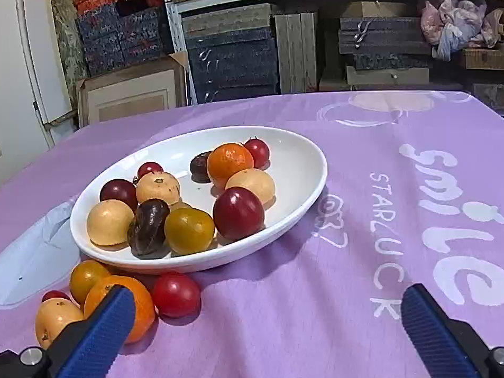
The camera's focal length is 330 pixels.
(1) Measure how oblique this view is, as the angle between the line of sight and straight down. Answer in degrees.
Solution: 60
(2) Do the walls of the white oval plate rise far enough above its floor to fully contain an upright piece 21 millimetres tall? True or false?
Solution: True
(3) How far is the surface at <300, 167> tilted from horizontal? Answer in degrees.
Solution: 35
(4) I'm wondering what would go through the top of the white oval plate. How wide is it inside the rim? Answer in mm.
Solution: 250
